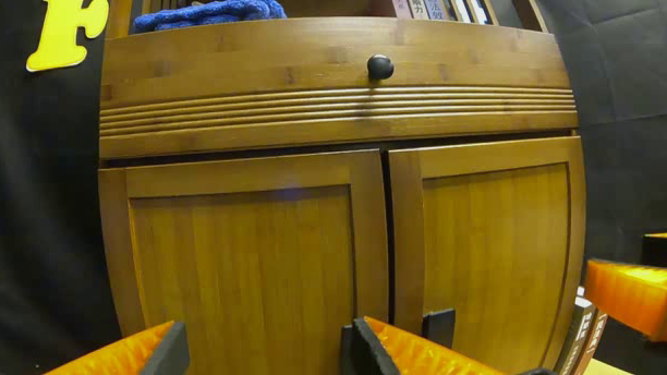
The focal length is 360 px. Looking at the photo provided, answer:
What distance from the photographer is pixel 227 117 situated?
0.982ft

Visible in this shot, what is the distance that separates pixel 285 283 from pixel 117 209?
17.9 centimetres

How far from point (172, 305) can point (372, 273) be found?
197 millimetres

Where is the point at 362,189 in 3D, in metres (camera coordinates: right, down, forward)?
(0.027, 0.002, 0.326)

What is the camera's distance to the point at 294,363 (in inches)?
12.71

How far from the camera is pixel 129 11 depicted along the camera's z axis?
323mm

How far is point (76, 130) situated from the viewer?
615 millimetres

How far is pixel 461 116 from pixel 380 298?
222 mm

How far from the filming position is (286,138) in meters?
0.308

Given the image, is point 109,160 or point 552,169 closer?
point 109,160

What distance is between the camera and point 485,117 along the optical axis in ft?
1.125

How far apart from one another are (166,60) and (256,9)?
130 mm

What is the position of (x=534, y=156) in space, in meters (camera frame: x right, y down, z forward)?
(0.236, -0.034, 0.355)

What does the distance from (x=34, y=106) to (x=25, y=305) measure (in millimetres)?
575

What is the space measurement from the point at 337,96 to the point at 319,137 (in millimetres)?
49

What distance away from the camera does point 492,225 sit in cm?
34.6

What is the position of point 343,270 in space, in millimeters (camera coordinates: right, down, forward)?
(12, 91, 328)

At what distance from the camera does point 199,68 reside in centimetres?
29.5

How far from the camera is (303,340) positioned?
1.061ft

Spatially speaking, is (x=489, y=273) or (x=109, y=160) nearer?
(x=109, y=160)
